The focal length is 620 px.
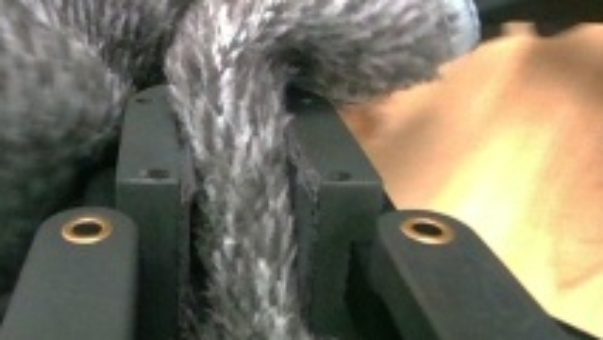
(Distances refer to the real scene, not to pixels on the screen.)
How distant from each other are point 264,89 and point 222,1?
0.055ft

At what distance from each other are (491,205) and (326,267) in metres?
0.145

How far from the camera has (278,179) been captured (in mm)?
89

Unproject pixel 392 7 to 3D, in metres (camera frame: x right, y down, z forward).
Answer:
(0.013, -0.025, 0.098)

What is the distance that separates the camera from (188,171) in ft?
0.280

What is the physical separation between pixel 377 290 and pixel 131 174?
3.4cm

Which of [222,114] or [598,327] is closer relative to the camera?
[222,114]

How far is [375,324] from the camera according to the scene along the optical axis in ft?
0.257

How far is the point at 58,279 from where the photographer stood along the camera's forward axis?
0.062 metres

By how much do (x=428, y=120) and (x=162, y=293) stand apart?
16.8 cm

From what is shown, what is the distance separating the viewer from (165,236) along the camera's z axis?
7.8 centimetres

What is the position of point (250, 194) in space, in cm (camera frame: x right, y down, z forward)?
(-0.7, 0.3, 8.6)

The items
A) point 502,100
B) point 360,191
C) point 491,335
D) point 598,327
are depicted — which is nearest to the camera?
point 491,335

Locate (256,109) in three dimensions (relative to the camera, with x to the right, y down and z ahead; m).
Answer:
(-0.007, -0.009, 0.091)

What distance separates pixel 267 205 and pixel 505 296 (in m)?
0.032

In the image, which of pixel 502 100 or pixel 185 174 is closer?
pixel 185 174

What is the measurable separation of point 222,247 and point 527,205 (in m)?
0.158

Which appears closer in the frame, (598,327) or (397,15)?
(397,15)

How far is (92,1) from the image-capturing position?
0.320 feet

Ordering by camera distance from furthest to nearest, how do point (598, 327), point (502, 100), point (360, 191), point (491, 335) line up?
point (502, 100), point (598, 327), point (360, 191), point (491, 335)

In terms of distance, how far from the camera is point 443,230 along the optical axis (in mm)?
80

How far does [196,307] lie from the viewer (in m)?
0.085

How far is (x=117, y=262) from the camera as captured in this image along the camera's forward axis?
6.6 cm
